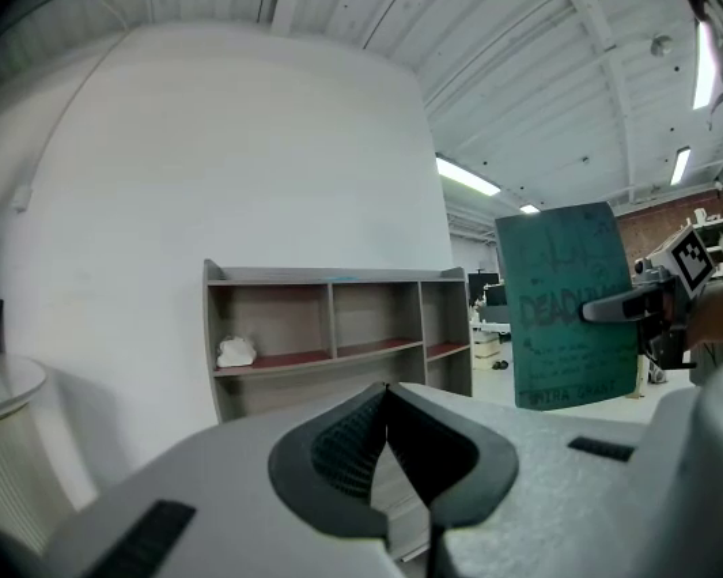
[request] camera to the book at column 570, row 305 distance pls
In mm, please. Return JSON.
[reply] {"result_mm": 171}
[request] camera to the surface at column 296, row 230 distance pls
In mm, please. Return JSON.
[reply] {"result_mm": 654}
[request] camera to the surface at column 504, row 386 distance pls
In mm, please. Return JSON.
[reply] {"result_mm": 2111}
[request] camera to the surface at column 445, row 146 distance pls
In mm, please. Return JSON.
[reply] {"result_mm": 1929}
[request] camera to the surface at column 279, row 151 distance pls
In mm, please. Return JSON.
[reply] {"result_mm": 645}
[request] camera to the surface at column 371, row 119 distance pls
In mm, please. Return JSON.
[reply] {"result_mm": 835}
